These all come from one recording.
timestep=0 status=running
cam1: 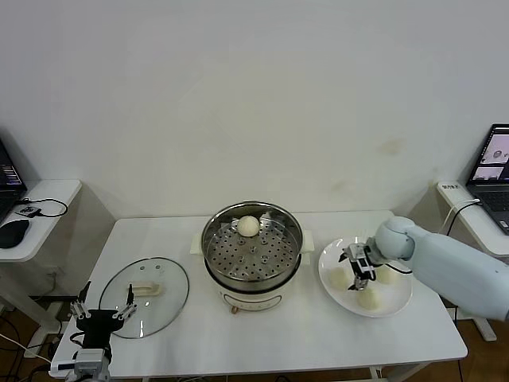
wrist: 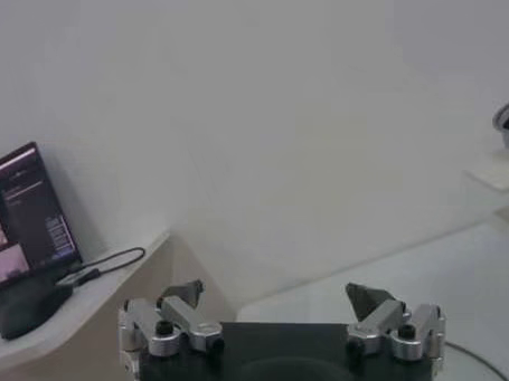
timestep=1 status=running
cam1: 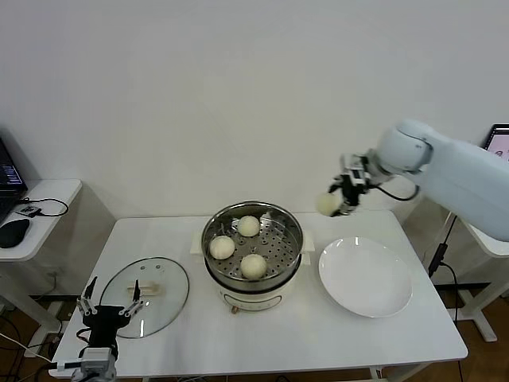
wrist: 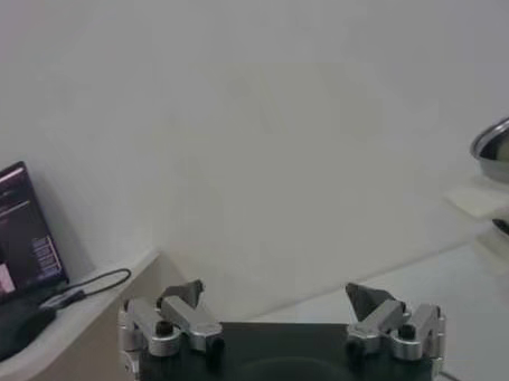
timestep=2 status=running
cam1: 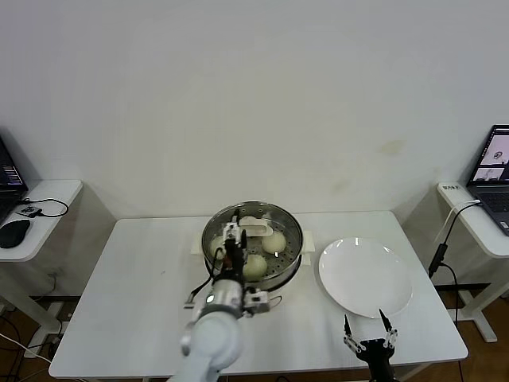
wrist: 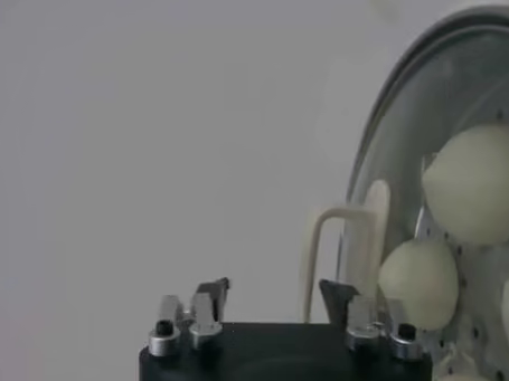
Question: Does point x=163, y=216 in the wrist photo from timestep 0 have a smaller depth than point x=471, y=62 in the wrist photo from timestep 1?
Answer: no

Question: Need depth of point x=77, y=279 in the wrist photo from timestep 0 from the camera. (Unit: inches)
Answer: 22.4 in

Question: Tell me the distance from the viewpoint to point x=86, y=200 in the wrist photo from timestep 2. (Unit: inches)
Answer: 19.9 in

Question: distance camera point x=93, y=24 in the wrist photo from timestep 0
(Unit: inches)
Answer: 25.8 in

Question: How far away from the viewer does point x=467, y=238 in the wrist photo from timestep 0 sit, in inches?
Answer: 23.2 in

